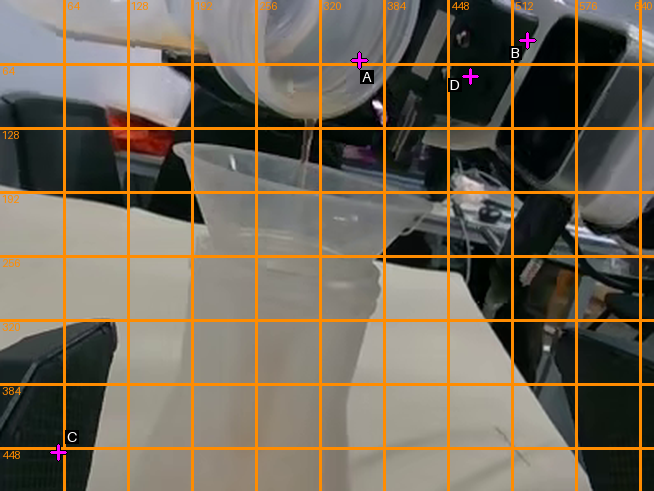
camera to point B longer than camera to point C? Yes
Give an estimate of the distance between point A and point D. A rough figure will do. 4 centimetres
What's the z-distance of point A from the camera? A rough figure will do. 17 centimetres
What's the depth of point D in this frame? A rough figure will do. 19 centimetres
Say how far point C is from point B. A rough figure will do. 17 centimetres
